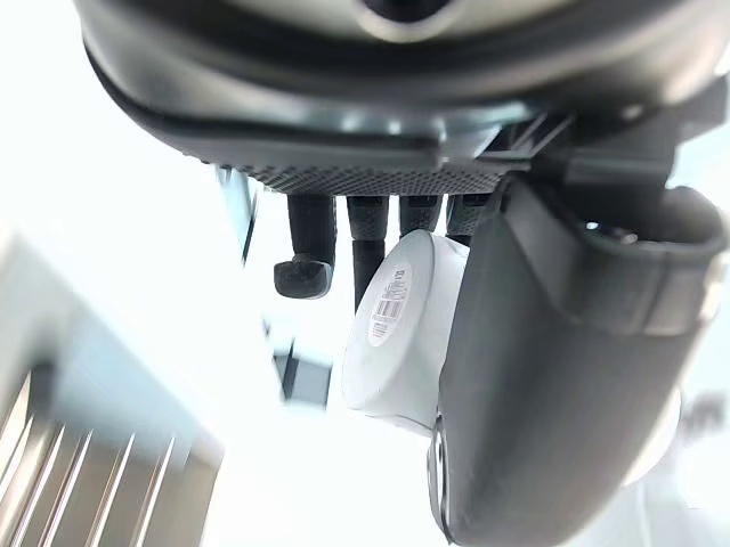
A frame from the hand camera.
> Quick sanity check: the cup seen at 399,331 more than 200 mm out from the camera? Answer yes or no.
No
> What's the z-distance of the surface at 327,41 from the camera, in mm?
About 40 mm
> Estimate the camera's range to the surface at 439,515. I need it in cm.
About 8.4 cm
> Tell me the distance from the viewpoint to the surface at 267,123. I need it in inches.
About 2.0 in
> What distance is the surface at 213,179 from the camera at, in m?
About 0.279 m
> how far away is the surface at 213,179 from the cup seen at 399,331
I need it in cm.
About 25.5 cm
